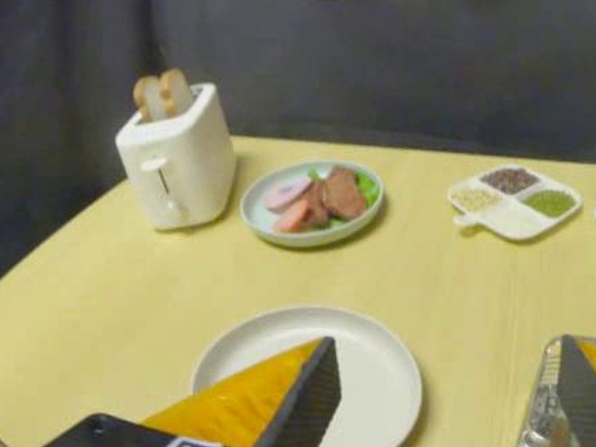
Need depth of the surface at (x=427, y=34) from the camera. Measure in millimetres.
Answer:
Approx. 708 millimetres.
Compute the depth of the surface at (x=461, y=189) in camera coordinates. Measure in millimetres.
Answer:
Approx. 635 millimetres.
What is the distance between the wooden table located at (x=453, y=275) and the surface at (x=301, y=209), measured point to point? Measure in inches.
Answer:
Approx. 9.1 inches.
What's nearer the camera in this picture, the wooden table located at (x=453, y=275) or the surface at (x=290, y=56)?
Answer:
The wooden table located at (x=453, y=275).
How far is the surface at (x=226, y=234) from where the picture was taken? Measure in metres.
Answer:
Approx. 0.675 metres.
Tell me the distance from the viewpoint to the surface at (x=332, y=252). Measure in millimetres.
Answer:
Approx. 591 millimetres.
